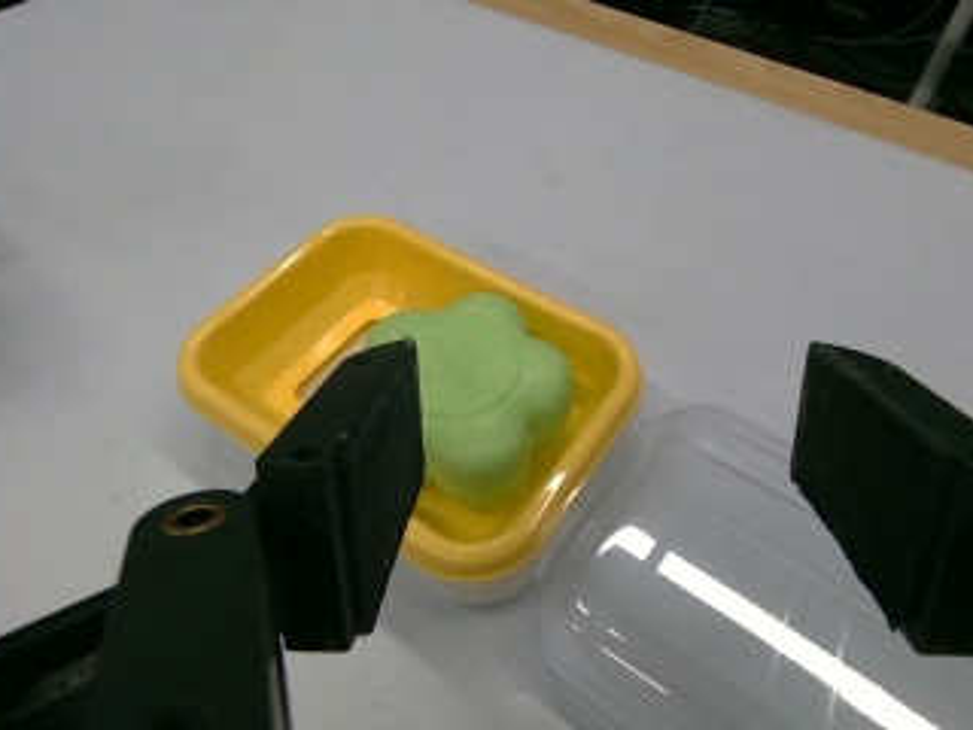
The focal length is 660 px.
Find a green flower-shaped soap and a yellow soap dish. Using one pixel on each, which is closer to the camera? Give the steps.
Green flower-shaped soap: pixel (478, 396), depth: about 18.2 cm
Yellow soap dish: pixel (250, 357), depth: about 22.1 cm
Comparison: 18.2 < 22.1
Answer: green flower-shaped soap
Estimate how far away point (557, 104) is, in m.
0.35
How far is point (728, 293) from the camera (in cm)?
26.9
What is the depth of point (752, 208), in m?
0.30
